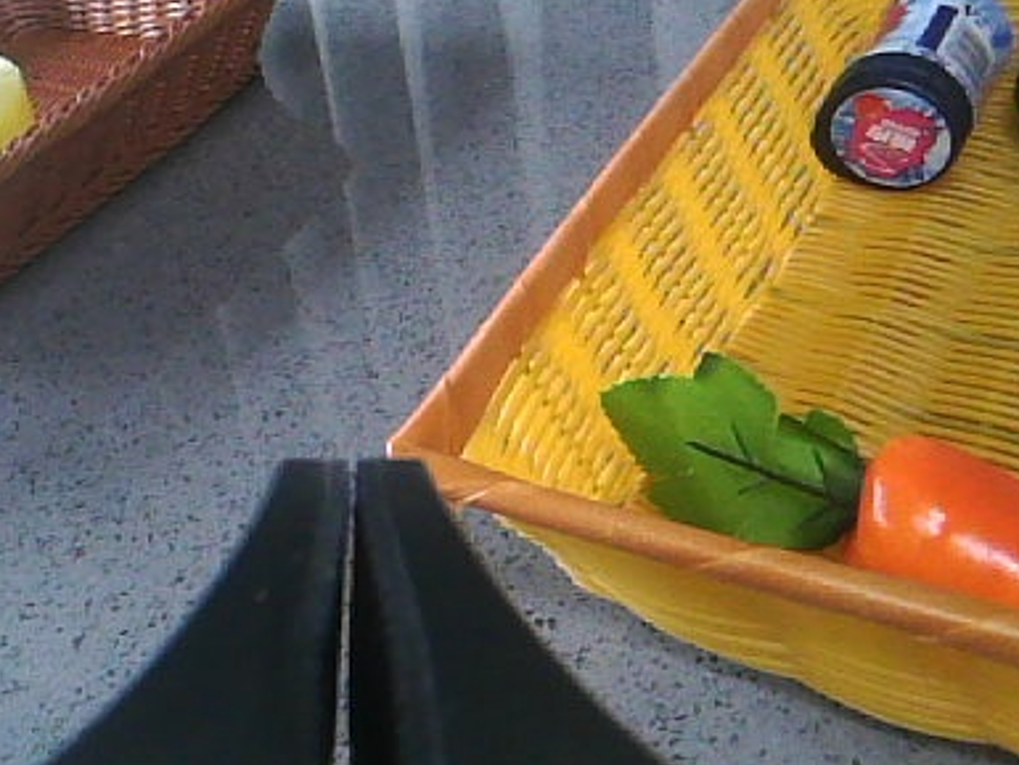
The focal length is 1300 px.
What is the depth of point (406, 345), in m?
0.472
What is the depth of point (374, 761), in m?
0.075
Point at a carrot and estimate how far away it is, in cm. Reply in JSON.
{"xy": [948, 520], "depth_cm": 29.0}
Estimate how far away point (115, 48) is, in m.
0.743
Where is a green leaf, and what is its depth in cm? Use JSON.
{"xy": [737, 467], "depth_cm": 32.0}
